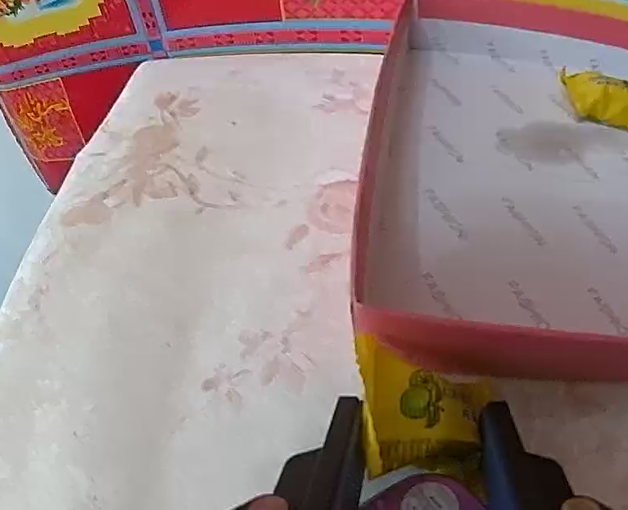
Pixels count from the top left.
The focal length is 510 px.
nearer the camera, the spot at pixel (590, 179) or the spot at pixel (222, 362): spot at pixel (222, 362)
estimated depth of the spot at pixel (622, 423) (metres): 0.11
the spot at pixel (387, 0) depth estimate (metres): 0.21
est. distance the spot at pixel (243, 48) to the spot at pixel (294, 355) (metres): 0.18
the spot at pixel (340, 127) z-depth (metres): 0.20
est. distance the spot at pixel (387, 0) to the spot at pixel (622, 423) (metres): 0.20
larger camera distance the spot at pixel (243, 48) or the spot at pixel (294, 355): spot at pixel (243, 48)
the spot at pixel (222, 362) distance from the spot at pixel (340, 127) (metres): 0.11
